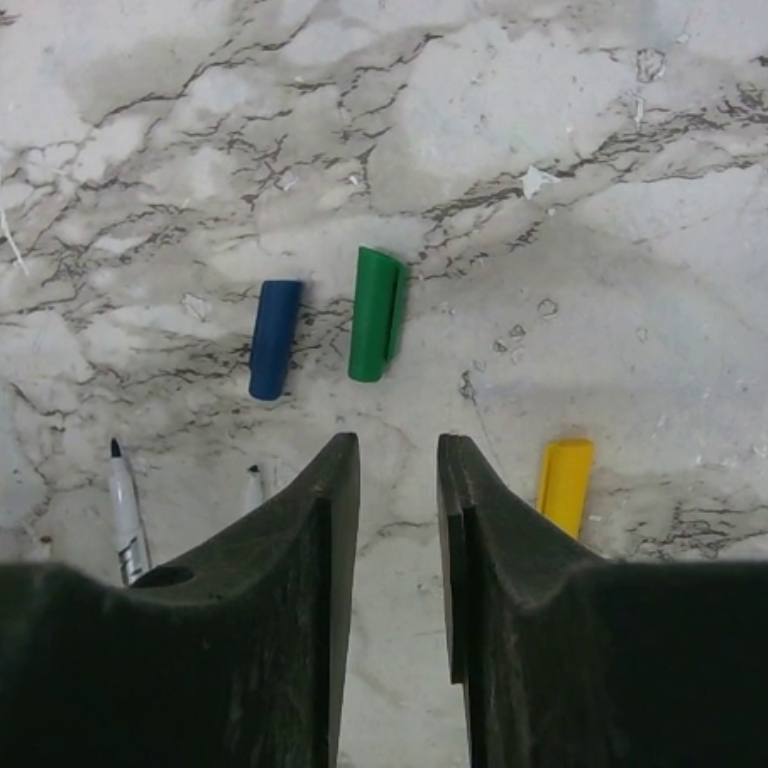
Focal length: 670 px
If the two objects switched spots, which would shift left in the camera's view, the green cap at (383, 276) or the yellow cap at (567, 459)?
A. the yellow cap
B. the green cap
A
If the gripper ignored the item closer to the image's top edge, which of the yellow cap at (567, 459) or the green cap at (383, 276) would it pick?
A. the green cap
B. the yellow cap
B
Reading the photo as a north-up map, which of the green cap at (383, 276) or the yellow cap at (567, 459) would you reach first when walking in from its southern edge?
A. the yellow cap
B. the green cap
A
